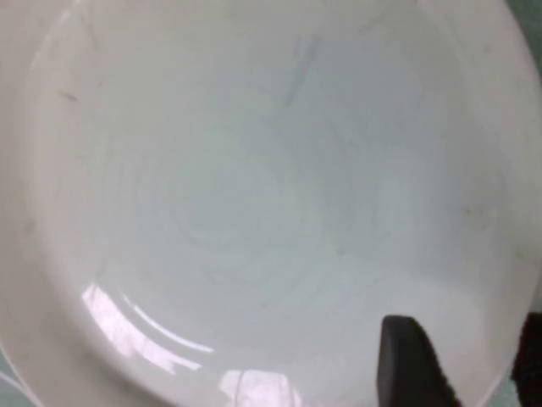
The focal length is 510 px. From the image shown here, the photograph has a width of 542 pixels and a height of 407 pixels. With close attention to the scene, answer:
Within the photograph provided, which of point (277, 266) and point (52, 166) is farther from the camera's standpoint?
point (52, 166)

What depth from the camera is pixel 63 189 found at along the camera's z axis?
0.678ft

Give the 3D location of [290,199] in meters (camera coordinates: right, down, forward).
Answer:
(0.009, -0.003, 0.176)

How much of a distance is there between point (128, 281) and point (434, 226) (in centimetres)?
11.8

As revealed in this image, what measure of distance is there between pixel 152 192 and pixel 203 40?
59 mm

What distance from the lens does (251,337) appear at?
0.186 meters

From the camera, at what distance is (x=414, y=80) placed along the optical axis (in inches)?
6.13

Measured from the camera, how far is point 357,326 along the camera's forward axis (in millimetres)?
171

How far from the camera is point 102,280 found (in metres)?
0.206

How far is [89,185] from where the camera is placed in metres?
0.205

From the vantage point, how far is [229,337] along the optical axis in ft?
0.622

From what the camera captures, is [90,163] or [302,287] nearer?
[302,287]

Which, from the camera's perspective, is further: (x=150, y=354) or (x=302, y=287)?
(x=150, y=354)

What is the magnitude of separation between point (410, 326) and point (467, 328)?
0.174 ft

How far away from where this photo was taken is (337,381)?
17.5cm

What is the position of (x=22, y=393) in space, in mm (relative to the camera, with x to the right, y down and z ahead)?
(-108, 82, 230)

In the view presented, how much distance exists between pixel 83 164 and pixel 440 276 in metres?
0.140

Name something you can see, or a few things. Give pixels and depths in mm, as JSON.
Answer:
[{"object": "white plate", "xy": [255, 195], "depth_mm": 181}]
